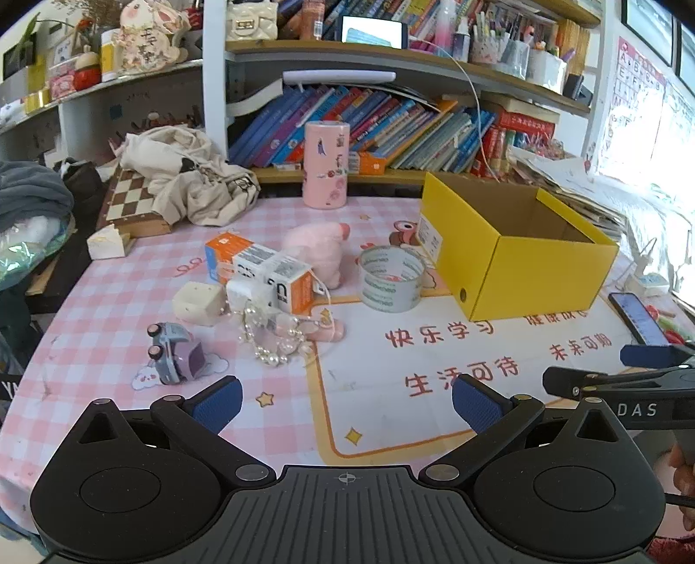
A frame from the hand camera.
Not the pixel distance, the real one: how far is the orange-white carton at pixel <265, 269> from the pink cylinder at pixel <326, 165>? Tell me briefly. It's about 300 millimeters.
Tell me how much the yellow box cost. Can't tell from the photo.
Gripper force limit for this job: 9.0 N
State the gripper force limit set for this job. The gripper force limit is 9.0 N.
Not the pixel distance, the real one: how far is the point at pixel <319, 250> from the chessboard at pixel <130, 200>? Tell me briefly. Straight line: 397 millimeters.
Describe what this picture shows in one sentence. A black gripper with blue pads reaches over a table with a pink checked cover holding a yellow box, a roll of tape, a pearly beaded item and other small things, with shelves of books behind.
